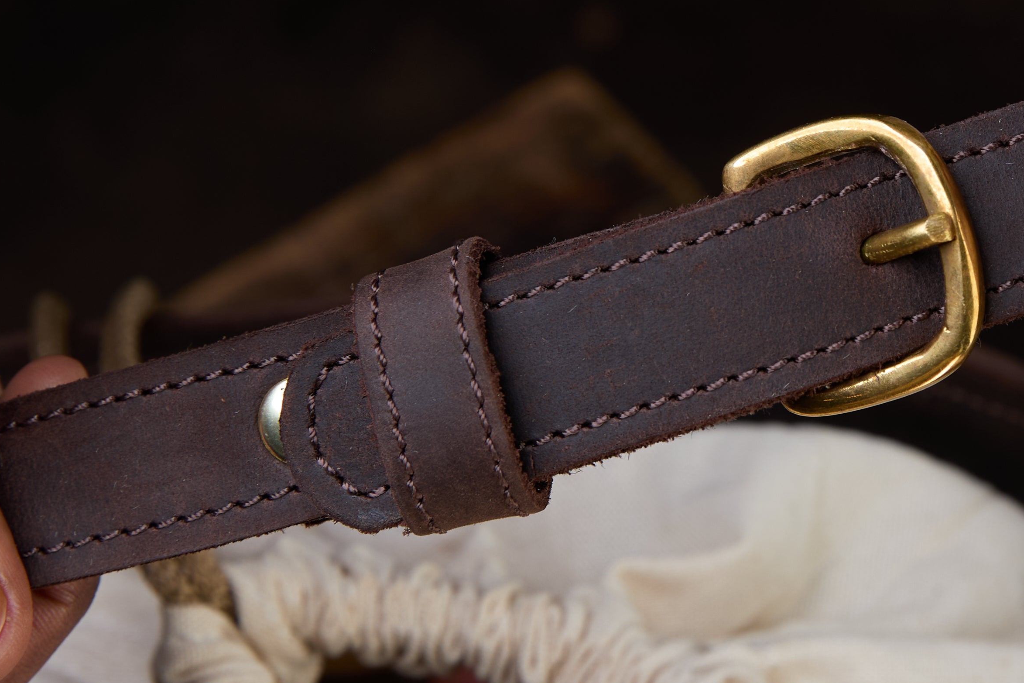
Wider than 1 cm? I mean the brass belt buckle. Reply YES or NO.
YES
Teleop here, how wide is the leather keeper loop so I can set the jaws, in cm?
approx. 1.4 cm
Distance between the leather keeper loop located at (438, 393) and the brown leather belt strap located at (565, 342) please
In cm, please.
approx. 1.4 cm
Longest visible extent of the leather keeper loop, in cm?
approx. 2.8 cm
